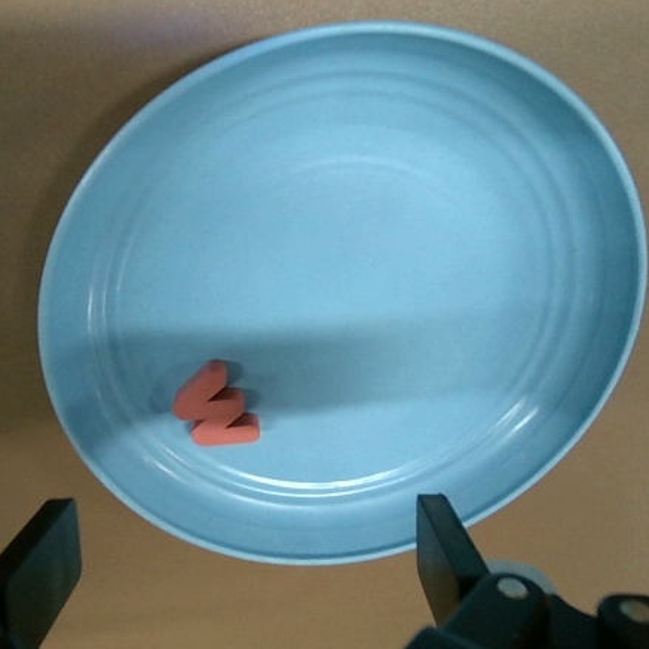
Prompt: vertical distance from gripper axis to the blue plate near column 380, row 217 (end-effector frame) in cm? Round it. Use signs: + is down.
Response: -8

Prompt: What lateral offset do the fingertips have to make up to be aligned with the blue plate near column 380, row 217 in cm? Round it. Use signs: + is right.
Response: 4

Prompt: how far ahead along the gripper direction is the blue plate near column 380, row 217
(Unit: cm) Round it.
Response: 3

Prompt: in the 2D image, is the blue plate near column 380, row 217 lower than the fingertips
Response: no

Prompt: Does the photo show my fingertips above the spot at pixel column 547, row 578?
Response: yes

